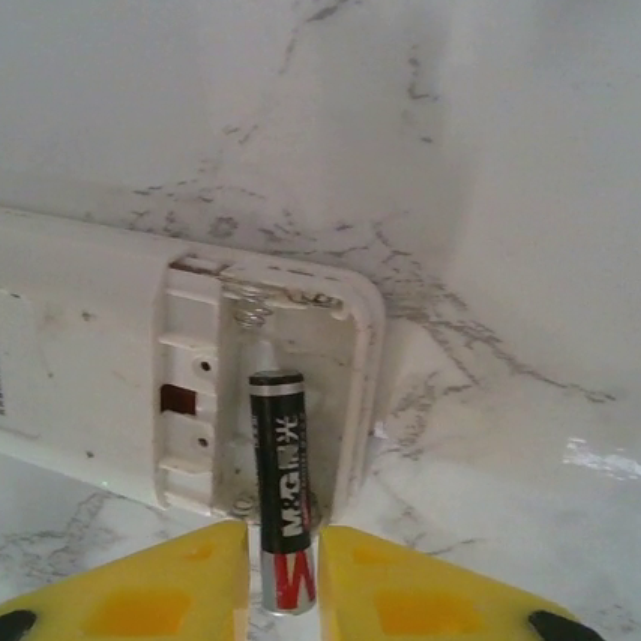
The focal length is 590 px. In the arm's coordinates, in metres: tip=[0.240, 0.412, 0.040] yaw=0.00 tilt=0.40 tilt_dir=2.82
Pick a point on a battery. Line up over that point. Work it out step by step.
Battery: at (278, 418)
Spot straight below the gripper: (305, 517)
Error right in the picture ≈ -0.006 m
Error up in the picture ≈ 0.017 m
Picture right, in the arm's axes = (cos(yaw), sin(yaw)) = (cos(0.00), sin(0.00)) = (1.000, 0.000)
Picture up, in the arm's axes = (-sin(yaw), cos(yaw)) = (0.000, 1.000)
Move = error right · picture right + error up · picture up = -0.006 · (1.000, 0.000) + 0.017 · (0.000, 1.000) = (-0.006, 0.017) m
Target = tip + move = (0.240, 0.412) + (-0.006, 0.017) = (0.234, 0.429) m
Length of the move = √((-0.006)² + 0.017²) = 0.018 m
Already lined up (within 0.02 m)? 0.018 < 0.02, so yes
